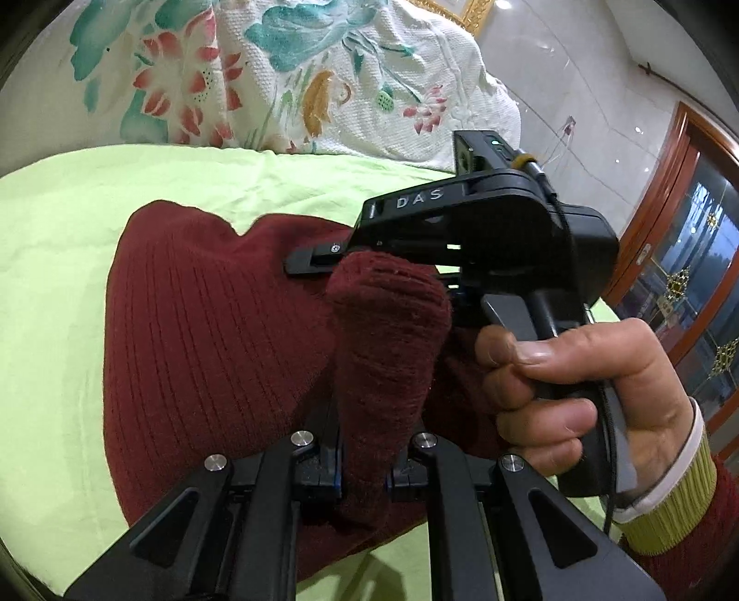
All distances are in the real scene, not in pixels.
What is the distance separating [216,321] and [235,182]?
0.26 m

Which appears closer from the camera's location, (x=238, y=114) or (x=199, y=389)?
(x=199, y=389)

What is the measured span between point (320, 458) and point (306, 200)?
1.028ft

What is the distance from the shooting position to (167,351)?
11.3 centimetres

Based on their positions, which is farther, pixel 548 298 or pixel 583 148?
pixel 583 148

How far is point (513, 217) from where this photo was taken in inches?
3.91

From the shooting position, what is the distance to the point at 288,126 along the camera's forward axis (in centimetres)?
38.4

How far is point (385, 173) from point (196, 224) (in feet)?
1.25

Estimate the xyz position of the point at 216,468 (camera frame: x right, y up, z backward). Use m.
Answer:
(-0.042, -0.044, -0.064)

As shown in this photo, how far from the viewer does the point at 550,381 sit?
9.3 centimetres

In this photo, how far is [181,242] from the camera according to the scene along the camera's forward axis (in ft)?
0.51

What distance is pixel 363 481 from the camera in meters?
0.07

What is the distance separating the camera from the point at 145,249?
0.458 feet

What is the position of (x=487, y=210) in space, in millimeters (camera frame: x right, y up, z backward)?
(49, 40, -100)

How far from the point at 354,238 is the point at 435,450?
0.331ft

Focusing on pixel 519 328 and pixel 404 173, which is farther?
pixel 404 173

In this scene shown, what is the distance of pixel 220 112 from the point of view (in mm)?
312

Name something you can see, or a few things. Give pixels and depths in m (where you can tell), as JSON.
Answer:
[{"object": "light green bed sheet", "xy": [60, 259]}, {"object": "wooden-framed glass door", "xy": [684, 259]}, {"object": "dark red ribbed sweater", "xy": [208, 347], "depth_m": 0.127}, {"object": "white floral quilt", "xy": [300, 70], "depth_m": 0.330}]
